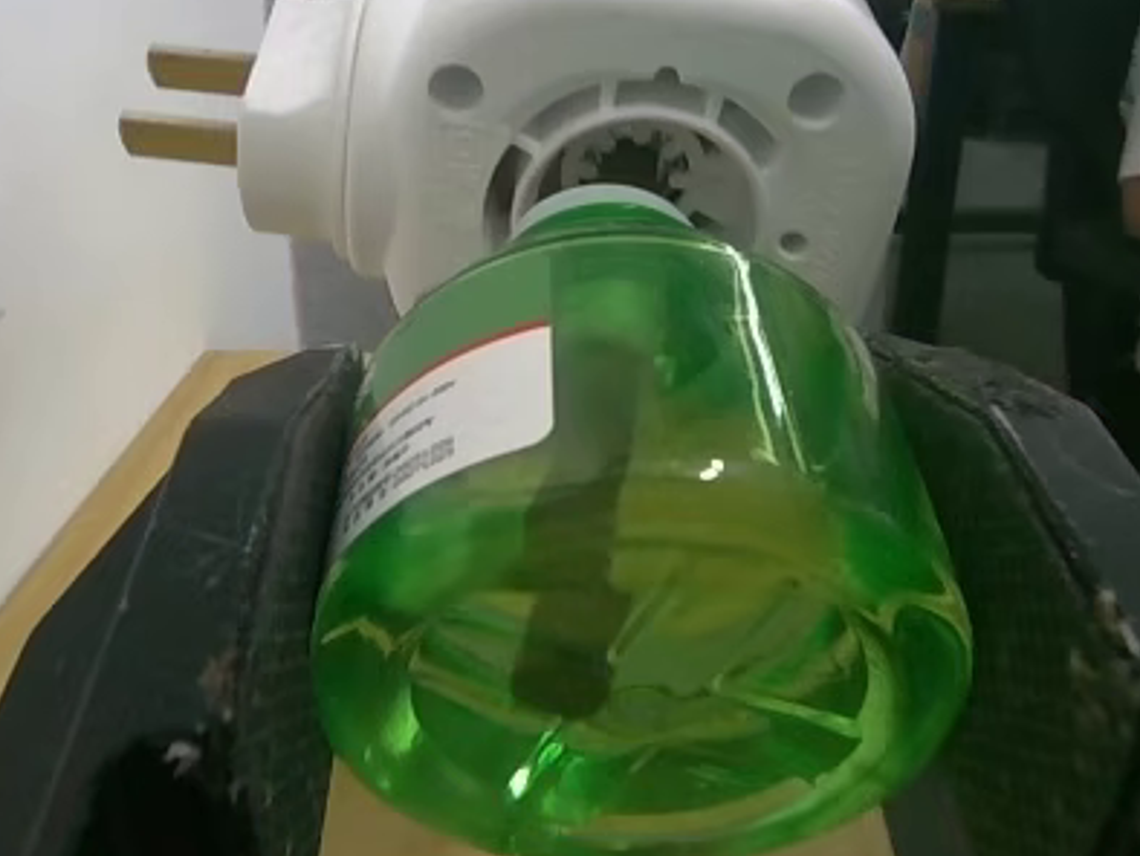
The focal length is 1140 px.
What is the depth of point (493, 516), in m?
0.07
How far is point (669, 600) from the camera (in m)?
0.07
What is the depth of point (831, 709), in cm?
7.5
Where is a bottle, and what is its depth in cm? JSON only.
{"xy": [640, 611], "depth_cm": 7.1}
